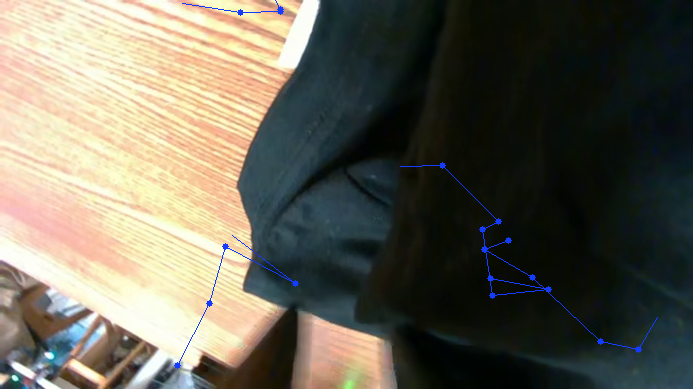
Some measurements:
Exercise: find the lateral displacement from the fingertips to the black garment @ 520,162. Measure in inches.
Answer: right 2.3
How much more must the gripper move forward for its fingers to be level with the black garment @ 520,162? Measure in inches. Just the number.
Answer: 1.5
